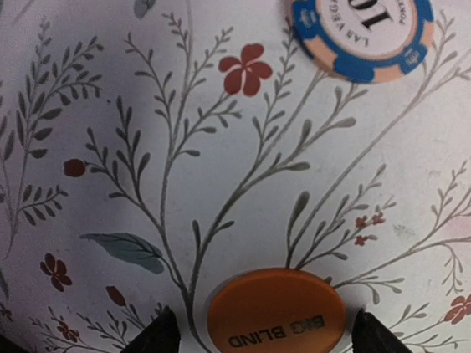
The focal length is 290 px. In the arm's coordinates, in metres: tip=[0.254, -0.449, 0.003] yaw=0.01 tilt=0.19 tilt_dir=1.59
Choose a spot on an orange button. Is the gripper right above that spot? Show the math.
Orange button: pixel (278, 319)
Going straight down, the gripper lands at: (266, 328)
Gap right in the image ≈ 0.004 m
Gap up in the image ≈ 0.007 m
Image right, in the arm's axes = (cos(yaw), sin(yaw)) = (cos(0.01), sin(0.01)) = (1.000, 0.010)
Image up, in the arm's axes = (-sin(yaw), cos(yaw)) = (-0.010, 1.000)
Move = gap right · image right + gap up · image up = 0.004 · (1.000, 0.010) + 0.007 · (-0.010, 1.000) = (0.004, 0.007) m
Target = tip + move = (0.254, -0.449) + (0.004, 0.007) = (0.258, -0.442) m
Length of the move = √(0.004² + 0.007²) = 0.008 m
Lined up (within 0.02 m)? 0.008 < 0.02, so yes
